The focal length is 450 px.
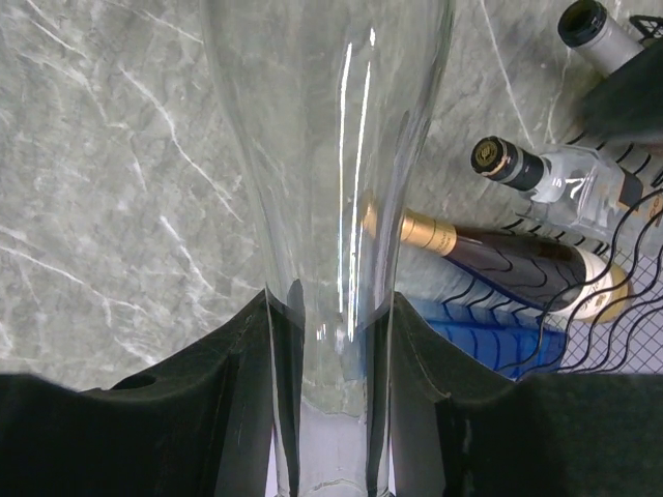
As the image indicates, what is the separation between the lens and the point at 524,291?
419 mm

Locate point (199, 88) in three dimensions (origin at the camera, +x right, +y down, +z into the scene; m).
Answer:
(-0.082, -0.100, 0.283)

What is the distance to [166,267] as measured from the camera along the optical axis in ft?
1.153

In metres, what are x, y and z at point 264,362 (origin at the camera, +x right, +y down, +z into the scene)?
(-0.016, 0.028, 0.110)

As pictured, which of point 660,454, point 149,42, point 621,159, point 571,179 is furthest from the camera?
point 621,159

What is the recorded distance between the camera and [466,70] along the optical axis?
1.103 feet

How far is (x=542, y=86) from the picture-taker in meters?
0.368

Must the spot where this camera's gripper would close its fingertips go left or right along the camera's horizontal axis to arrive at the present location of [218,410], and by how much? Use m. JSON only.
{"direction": "left", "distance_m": 0.019}

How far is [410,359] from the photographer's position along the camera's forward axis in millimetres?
88

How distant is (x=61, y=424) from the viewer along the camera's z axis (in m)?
0.041

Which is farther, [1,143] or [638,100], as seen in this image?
[1,143]

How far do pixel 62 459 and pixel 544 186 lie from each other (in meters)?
0.357

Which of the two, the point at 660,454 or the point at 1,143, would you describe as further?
the point at 1,143

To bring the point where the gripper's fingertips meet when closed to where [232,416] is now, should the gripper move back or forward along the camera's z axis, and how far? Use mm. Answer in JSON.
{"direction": "back", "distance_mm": 67}

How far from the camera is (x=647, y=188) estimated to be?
0.392 m

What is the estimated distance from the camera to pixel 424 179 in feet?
1.260

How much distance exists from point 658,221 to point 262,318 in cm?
45.5

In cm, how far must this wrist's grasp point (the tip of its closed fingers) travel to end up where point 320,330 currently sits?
3.1

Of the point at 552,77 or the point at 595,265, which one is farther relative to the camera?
the point at 595,265

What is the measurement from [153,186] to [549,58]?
32.1cm

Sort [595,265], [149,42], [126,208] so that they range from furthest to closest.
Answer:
[595,265] → [126,208] → [149,42]

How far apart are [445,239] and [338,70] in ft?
0.801

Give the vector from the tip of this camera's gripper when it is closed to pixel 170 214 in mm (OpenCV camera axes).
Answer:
(-116, -42, 177)

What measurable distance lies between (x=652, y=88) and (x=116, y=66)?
0.865 ft

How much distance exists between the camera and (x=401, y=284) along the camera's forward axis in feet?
1.488

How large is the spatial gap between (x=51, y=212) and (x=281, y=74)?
229 mm

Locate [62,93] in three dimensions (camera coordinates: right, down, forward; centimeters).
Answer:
(-15.4, -8.9, 26.2)
